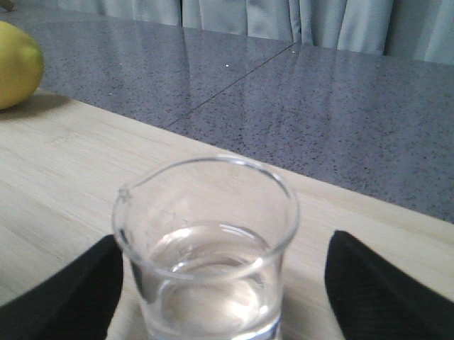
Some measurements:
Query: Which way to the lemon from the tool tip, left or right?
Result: left
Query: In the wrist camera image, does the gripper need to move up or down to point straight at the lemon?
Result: up
